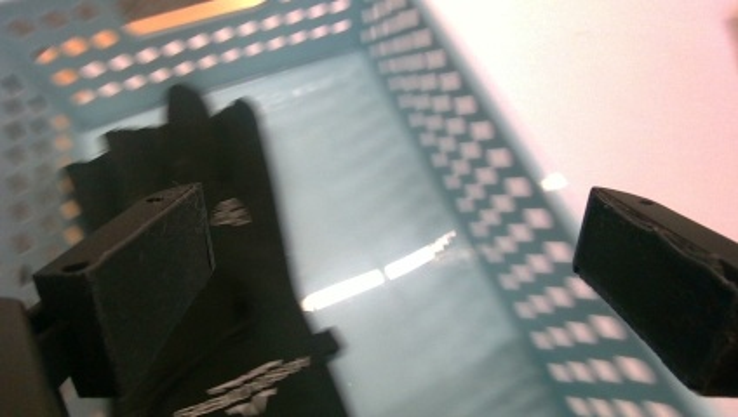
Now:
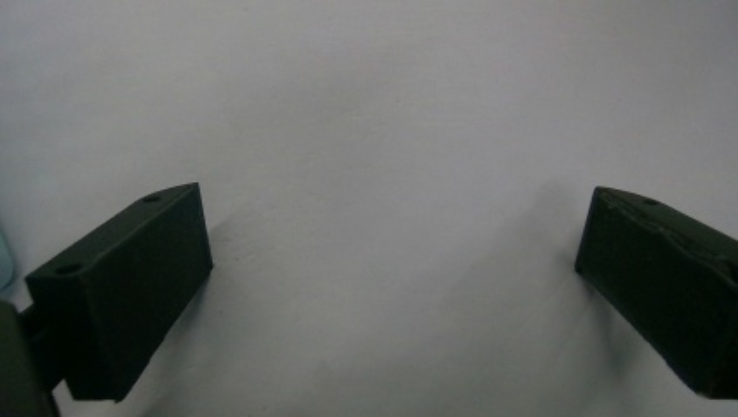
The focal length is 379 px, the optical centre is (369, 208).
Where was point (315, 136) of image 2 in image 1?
hidden
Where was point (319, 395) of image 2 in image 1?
out of view
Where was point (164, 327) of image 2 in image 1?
on the gripper
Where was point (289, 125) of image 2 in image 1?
hidden
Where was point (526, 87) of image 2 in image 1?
out of view
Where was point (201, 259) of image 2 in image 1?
on the gripper
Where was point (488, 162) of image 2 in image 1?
out of view
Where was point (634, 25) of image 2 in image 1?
out of view
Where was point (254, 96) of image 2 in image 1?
hidden
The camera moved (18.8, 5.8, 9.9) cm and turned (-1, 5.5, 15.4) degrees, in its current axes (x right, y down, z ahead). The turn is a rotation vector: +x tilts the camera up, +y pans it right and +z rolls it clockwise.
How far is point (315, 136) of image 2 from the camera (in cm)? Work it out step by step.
Match in image 1: hidden, so can't triangulate
Estimated depth: about 11.3 cm
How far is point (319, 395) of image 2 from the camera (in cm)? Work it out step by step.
Match in image 1: out of view, so can't triangulate
Estimated depth: about 8.5 cm
